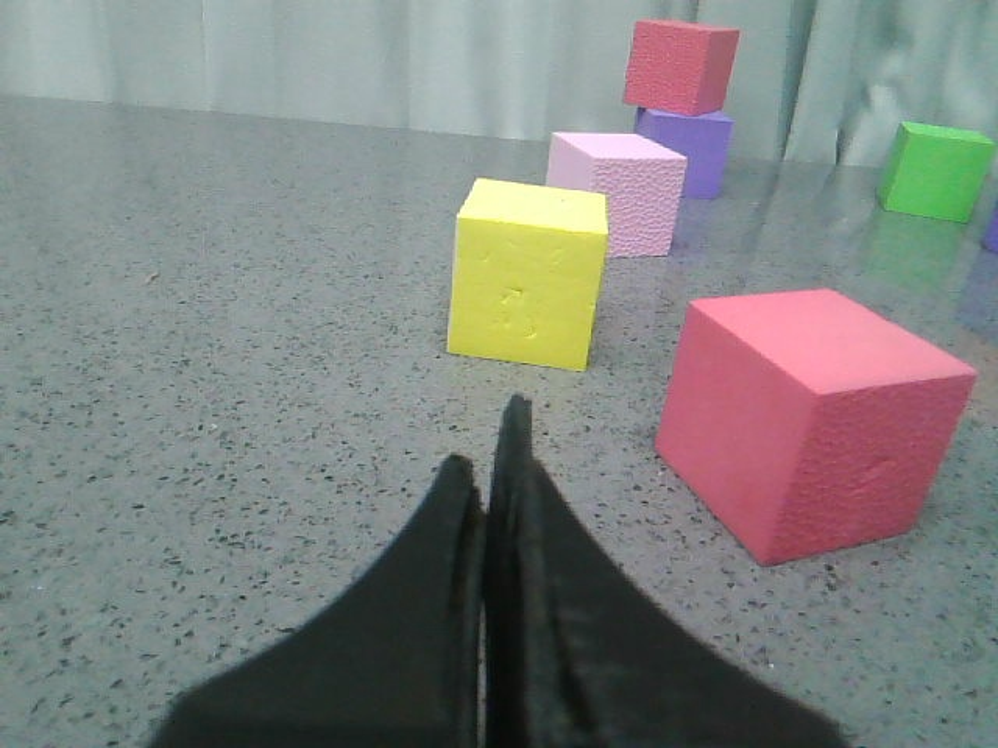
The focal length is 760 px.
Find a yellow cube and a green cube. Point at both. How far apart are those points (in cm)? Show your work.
Yellow cube: pixel (526, 273), depth ~ 30.7 cm
Green cube: pixel (934, 170), depth ~ 59.4 cm
Offset across the image ~ 34.0 cm
Depth offset = 59.4 - 30.7 = 28.7 cm
Straight-line distance = sqrt(offset across the image**2 + depth offset**2) = sqrt(34.0**2 + 28.7**2) = 44.5 cm
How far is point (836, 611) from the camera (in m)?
0.213
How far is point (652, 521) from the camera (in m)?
0.240
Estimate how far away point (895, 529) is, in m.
0.243
